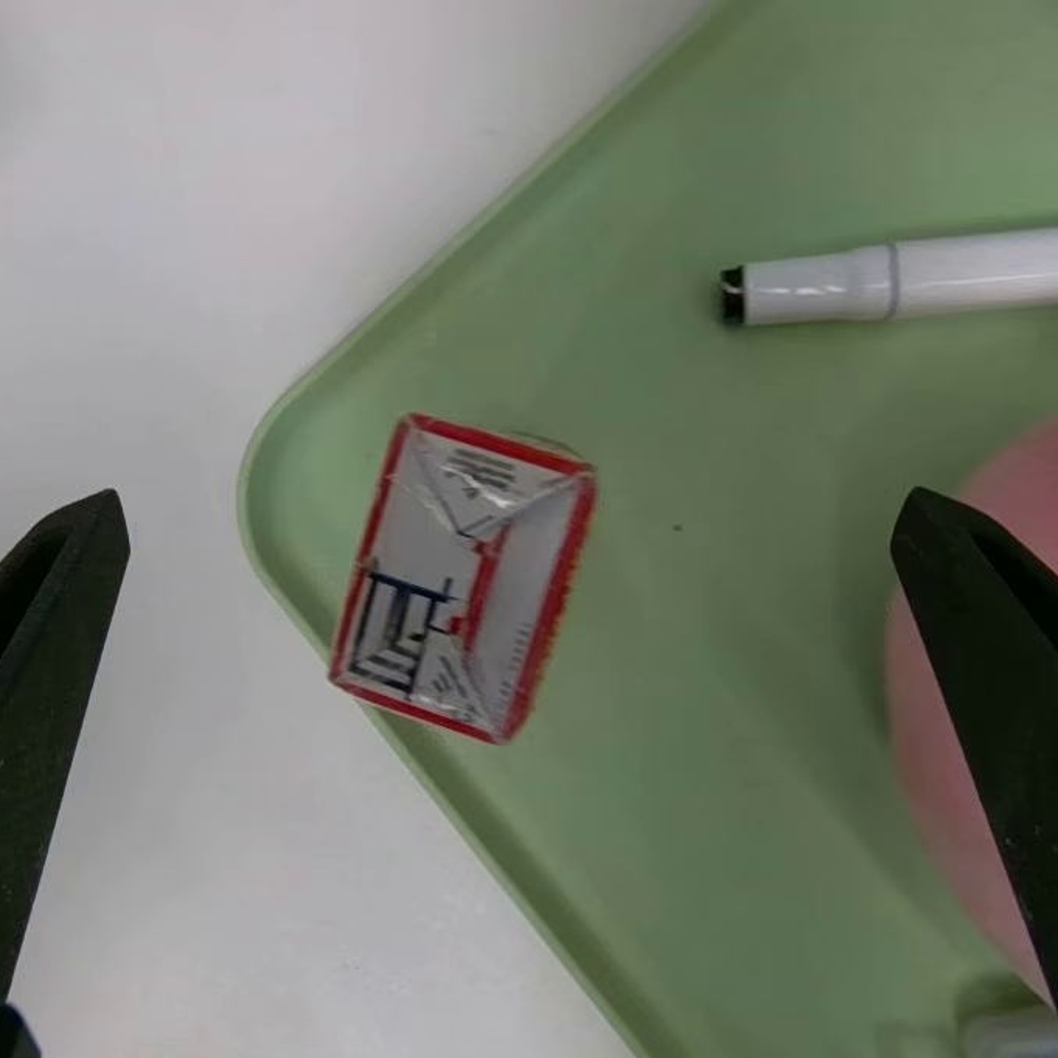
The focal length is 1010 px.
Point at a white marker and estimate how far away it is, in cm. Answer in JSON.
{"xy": [1049, 264], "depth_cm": 21.6}
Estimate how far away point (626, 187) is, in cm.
25.1
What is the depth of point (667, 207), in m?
0.249
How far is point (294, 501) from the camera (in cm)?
26.7
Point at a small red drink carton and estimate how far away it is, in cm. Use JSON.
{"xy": [463, 577], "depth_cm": 16.3}
